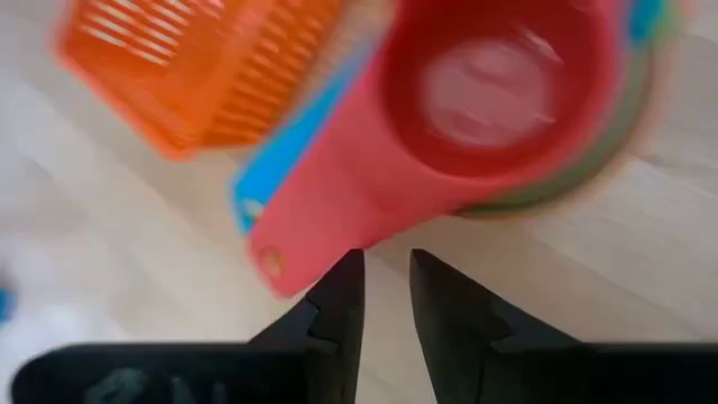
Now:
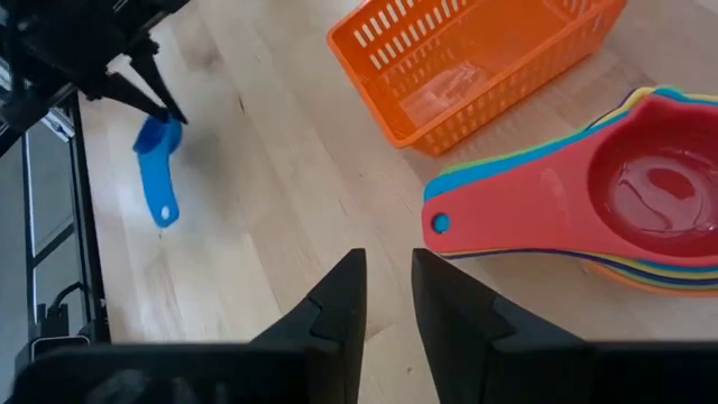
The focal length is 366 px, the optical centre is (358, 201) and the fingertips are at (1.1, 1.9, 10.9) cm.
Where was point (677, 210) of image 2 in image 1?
[508, 106]
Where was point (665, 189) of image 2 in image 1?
[489, 81]
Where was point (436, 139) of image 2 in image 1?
[237, 125]
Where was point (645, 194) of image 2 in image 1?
[470, 102]
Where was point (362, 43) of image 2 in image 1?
[115, 41]
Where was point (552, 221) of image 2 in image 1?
[370, 198]
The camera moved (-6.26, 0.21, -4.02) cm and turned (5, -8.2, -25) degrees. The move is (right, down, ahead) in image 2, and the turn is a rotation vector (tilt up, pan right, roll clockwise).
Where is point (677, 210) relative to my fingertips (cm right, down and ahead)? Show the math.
Match in image 1: (508, 106)
Lens distortion: small
Without the rotation = (508, 106) rotated by (-5, 8.2, 25) degrees = (592, 221)
Shift in x = 592 - 677 = -85 px
Pixels from centre = 592 - 358 = 234 px
Depth = (focal length * move right - pixels from centre * move ahead) / shift = (366 * (-6.26) - 234 * (-4.02)) / (-85) = (-2291.16 - (-940.68)) / (-85) = -1350.48 / (-85) = 15.9 cm
Right of the camera = (x - centre x) * depth / focal length = (677 - 358) * 15.9 / 366 = 13.9 cm
Down from the camera = (y - centre y) * depth / focal length = (210 - 201) * 15.9 / 366 = 0.4 cm
From the fingertips = (right, down, depth) - fingertips = (13.9, 0.4, 15.9) - (1.1, 1.9, 10.9) = (12.8, -1.5, 5.0) cm
Between the fingers? no
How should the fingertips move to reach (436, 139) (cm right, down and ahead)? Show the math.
Match in image 1: (237, 125)
Lens distortion: small
Without the rotation = (237, 125) rotated by (-5, 8.2, 25) degrees = (327, 128)
Shift in x = 327 - 436 = -109 px
Pixels from centre = 327 - 358 = -31 px
Depth = (focal length * move right - pixels from centre * move ahead) / shift = (366 * (-6.26) - (-31) * (-4.02)) / (-109) = (-2291.16 - 124.62) / (-109) = -2415.78 / (-109) = 22.2 cm
Right of the camera = (x - centre x) * depth / focal length = (436 - 358) * 22.2 / 366 = 4.7 cm
Down from the camera = (y - centre y) * depth / focal length = (139 - 201) * 22.2 / 366 = -3.8 cm
From the fingertips = (right, down, depth) - fingertips = (4.7, -3.8, 22.2) - (1.1, 1.9, 10.9) = (3.6, -5.7, 11.3) cm
Between the fingers? no
